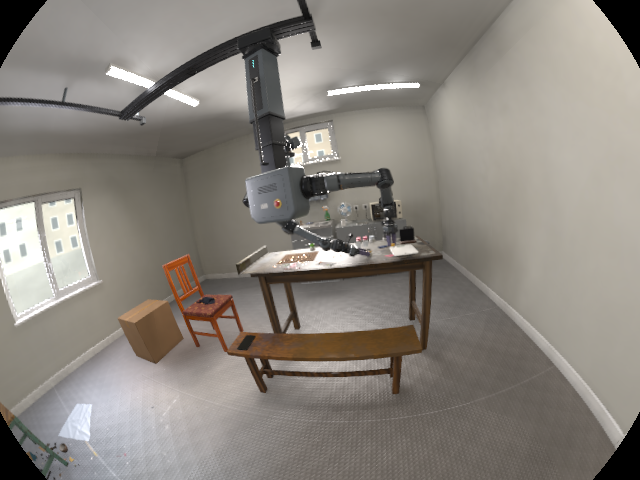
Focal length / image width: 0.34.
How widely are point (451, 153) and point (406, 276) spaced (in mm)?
1842

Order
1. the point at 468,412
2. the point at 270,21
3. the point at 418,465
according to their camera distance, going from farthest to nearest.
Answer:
the point at 270,21, the point at 468,412, the point at 418,465

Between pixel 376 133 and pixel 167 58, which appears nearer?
pixel 167 58

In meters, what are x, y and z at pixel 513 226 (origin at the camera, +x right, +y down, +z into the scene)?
(1.711, -0.119, 1.401)

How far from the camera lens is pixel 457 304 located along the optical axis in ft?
6.369

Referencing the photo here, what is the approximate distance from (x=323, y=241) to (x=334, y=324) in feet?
3.588

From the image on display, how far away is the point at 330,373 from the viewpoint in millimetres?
1260

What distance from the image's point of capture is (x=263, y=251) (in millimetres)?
1966

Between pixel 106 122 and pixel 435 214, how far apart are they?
4729mm

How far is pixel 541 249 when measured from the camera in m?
1.043

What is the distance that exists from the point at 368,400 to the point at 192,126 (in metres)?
3.589

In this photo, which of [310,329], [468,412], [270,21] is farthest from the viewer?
[310,329]

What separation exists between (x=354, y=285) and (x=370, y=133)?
7.722 feet

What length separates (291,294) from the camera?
2.025 meters

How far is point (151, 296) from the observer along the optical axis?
2.733 metres

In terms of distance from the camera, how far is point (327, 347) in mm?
1179

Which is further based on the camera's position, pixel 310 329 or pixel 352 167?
pixel 352 167

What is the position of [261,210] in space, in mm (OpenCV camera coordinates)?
(-317, -160, 1149)

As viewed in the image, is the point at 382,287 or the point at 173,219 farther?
the point at 173,219

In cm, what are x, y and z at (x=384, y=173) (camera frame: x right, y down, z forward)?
(33.3, -34.3, 106.1)

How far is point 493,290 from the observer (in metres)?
1.791

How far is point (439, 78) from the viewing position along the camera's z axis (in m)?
1.897

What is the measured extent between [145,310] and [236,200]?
2.517 meters
